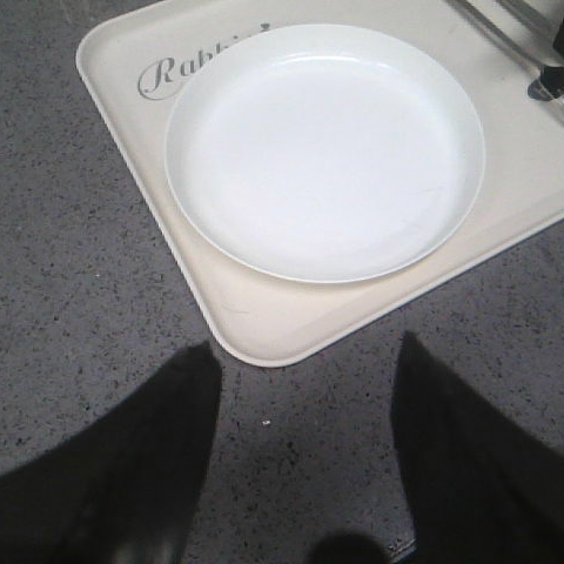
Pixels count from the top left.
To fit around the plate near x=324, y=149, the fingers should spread eighteen centimetres.
